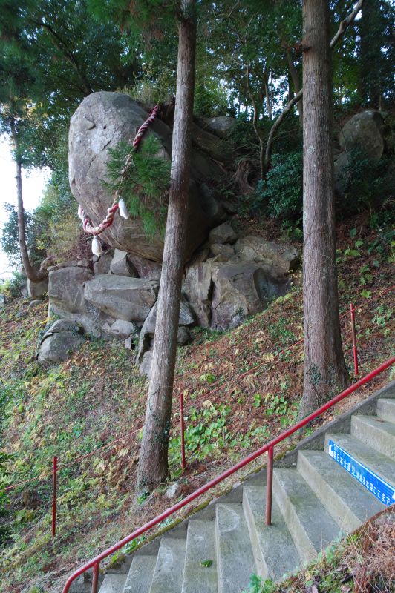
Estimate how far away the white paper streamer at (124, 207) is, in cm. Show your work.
Edge pixels: (120, 198), (125, 219)
Actual size ≈ 36.1 cm
Apparent size = √((125 − 120)² + (219 − 198)²) = 22 px
Focal length ≈ 340 px
Depth = focal length × actual size / apparent size = 340 × 36.1 / 22 = 557.9 cm
